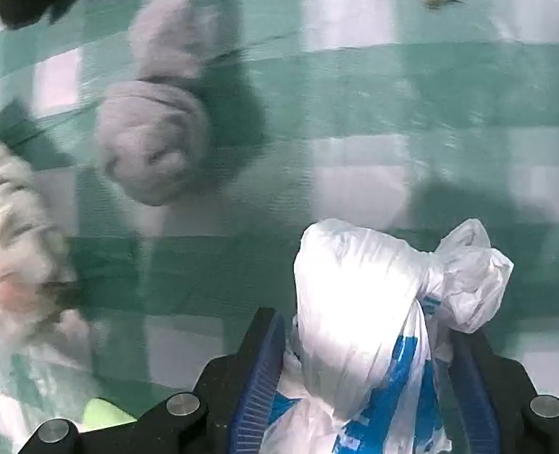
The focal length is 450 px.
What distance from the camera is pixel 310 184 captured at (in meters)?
0.137

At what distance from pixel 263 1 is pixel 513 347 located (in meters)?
0.140

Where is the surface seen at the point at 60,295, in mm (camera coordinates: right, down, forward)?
(-90, 28, 166)

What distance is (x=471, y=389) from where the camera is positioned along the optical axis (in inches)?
3.31

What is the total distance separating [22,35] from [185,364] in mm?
175

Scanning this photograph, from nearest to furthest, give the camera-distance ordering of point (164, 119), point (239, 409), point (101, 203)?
point (239, 409), point (164, 119), point (101, 203)

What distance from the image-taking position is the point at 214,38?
0.147m

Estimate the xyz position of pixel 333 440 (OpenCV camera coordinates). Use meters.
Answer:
(0.011, 0.051, 0.097)

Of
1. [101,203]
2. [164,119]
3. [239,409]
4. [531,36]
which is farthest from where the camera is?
[101,203]

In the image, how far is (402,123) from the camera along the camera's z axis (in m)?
0.127

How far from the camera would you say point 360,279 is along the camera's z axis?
89 millimetres

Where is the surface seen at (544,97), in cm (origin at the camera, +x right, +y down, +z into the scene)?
(7.7, -3.9, 11.1)

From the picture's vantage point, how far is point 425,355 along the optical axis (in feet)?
0.282

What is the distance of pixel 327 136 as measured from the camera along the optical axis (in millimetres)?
135

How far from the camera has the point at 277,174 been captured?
0.141 meters

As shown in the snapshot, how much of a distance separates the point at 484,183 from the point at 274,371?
0.079 m

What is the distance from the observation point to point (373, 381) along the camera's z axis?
8.7cm

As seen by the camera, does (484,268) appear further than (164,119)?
No

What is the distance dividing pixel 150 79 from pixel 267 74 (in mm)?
39

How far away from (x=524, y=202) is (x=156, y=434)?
4.42 inches

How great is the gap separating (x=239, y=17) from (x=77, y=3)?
88 millimetres

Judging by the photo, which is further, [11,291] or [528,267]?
[11,291]

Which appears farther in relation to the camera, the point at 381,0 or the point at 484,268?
the point at 381,0
